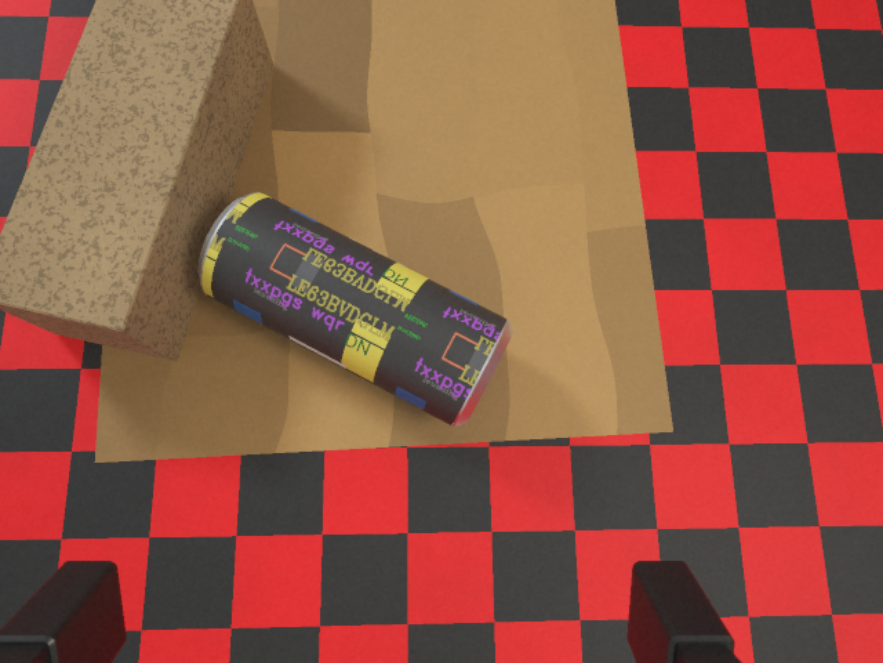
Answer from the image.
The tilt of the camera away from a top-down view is 14°.
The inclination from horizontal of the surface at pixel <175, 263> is 90°.
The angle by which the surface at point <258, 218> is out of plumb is 68°.
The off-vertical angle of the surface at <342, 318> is 64°.
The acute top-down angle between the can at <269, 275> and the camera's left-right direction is 28°.
